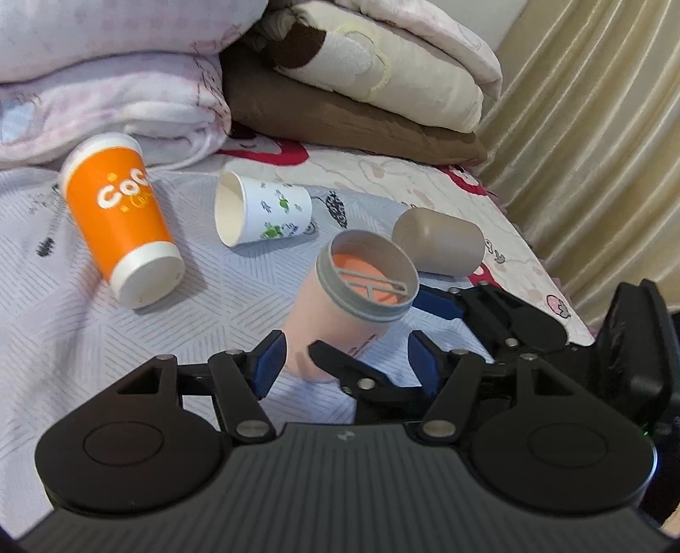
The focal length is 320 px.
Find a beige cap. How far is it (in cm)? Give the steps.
Pixel: (438, 247)
Edge pixels: (429, 272), (447, 214)
Size in pixels = √((447 − 429)² + (272 − 214)²) = 61 px
Actual size ≈ 7.3 cm
Depth = focal length × actual size / size in pixels = 320 × 7.3 / 61 = 38.3 cm
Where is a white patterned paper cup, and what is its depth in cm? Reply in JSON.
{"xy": [264, 209], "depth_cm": 27.0}
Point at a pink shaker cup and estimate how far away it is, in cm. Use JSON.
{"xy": [340, 315], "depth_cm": 17.1}
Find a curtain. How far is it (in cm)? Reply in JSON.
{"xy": [595, 149], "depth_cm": 72.6}
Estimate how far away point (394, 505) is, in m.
0.040
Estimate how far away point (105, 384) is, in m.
0.157
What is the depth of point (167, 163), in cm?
32.3
